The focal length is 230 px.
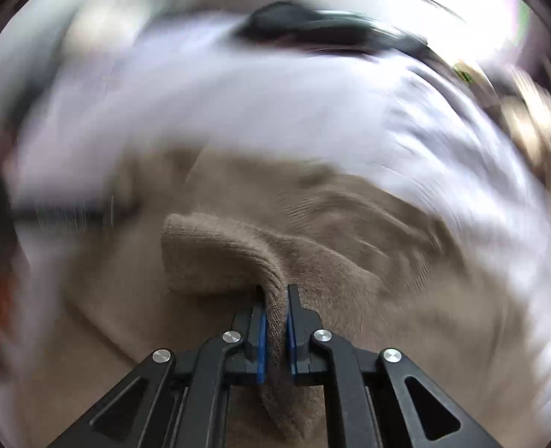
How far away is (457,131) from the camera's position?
19.2cm

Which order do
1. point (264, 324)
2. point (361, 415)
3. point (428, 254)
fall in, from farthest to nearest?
point (428, 254) → point (264, 324) → point (361, 415)

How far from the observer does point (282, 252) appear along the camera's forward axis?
0.373 feet

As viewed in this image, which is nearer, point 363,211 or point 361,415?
point 361,415

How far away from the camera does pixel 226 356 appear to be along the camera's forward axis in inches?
2.54

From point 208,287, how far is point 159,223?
0.062 m

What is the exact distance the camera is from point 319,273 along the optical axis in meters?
0.113

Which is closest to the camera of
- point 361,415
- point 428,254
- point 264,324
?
point 361,415

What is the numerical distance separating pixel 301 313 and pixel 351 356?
2.9cm

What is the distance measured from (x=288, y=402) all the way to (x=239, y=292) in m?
0.060

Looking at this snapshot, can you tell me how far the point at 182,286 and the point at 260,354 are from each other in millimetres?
63

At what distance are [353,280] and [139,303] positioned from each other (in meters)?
0.124

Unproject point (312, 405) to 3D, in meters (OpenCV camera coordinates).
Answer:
(0.017, 0.084, 0.080)

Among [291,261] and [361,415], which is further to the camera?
[291,261]

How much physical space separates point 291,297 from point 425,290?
0.092 meters

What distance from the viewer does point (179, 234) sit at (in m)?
0.101

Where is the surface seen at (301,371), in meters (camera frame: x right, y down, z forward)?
(0.008, 0.046, 0.061)

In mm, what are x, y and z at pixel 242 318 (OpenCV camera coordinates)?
(-13, 37, 85)

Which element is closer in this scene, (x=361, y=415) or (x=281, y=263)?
(x=361, y=415)

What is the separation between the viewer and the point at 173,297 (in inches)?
4.58

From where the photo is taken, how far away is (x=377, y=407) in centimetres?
5.1

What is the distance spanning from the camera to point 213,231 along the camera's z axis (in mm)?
102

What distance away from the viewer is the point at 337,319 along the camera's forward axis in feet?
0.347
